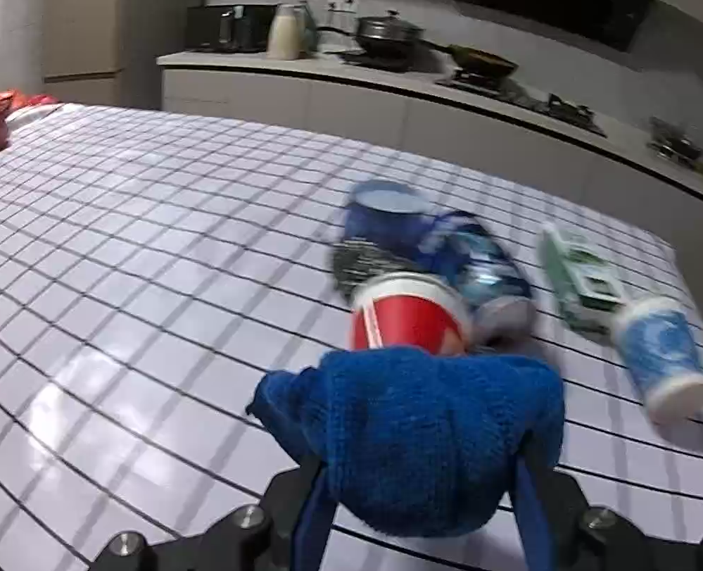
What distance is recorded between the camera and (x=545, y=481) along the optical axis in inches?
3.06

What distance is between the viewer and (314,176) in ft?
1.657

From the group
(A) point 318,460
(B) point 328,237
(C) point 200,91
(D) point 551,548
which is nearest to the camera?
(D) point 551,548

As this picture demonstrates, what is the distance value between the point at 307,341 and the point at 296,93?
65.10 inches

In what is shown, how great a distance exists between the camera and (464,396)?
98 millimetres

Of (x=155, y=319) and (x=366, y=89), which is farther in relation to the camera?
(x=366, y=89)

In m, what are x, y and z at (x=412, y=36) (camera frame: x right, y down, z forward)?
(0.224, -1.102, 1.666)

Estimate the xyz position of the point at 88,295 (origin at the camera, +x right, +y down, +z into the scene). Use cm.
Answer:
(-20.9, 0.2, 29.5)

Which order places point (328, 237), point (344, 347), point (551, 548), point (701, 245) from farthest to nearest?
point (701, 245), point (328, 237), point (344, 347), point (551, 548)

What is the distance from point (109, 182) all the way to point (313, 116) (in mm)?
1390

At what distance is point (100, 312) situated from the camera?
0.282 m

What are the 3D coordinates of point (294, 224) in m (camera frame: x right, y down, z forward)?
(-0.055, -0.057, 0.404)

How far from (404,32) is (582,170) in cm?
95.6

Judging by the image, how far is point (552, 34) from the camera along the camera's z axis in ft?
5.283

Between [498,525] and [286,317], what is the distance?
19.1 centimetres

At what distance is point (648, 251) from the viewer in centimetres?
48.3

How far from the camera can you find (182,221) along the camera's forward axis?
39.4 centimetres

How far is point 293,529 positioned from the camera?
7.2 centimetres

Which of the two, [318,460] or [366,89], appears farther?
[366,89]

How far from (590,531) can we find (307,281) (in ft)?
0.948

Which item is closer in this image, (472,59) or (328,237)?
(328,237)

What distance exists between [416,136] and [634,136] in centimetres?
106.4

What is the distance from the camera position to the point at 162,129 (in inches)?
24.64
